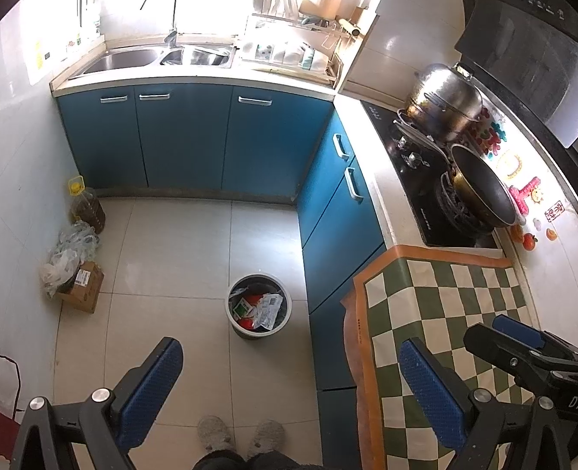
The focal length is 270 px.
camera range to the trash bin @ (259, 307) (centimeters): 96.2
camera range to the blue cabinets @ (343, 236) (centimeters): 85.1
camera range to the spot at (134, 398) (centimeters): 6.7
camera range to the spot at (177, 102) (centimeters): 87.2
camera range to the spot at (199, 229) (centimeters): 129.3
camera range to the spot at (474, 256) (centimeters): 62.3
